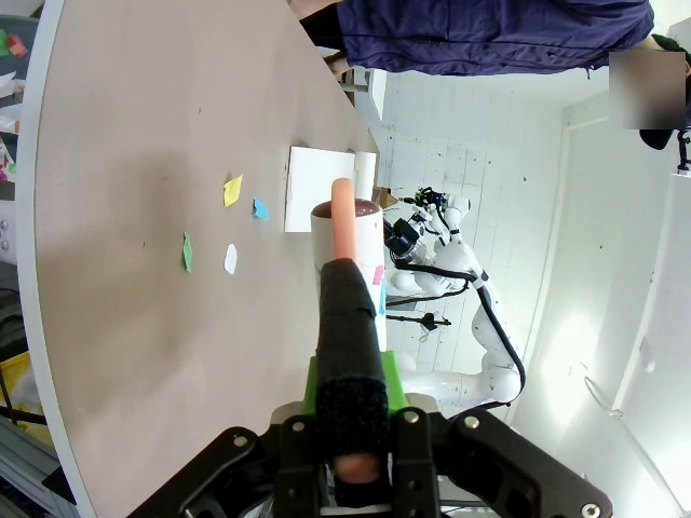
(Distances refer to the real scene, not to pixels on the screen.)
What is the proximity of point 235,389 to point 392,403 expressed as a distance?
0.288 m

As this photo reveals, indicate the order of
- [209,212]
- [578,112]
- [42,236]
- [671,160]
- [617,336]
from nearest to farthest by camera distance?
[42,236] → [209,212] → [671,160] → [617,336] → [578,112]

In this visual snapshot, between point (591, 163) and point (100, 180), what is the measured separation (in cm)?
394.3

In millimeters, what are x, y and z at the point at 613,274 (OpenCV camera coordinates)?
(2074, -35, 2626)

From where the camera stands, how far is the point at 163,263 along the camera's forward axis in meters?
0.216

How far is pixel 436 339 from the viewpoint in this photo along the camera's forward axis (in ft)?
13.449

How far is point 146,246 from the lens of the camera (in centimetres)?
19.5

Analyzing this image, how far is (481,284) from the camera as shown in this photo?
0.993 m

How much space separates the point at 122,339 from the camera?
18.1 cm

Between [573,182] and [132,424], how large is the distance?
422.8 cm

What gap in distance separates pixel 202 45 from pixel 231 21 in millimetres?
47

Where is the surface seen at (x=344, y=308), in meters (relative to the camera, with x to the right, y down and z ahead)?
(-0.003, 0.010, 0.134)

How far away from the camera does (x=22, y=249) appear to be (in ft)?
0.371

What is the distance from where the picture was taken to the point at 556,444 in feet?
9.899

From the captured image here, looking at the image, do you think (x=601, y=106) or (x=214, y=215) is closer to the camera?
(x=214, y=215)

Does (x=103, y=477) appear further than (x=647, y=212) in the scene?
No

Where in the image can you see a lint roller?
(342, 222)

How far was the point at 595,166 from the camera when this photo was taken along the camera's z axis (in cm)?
302.4
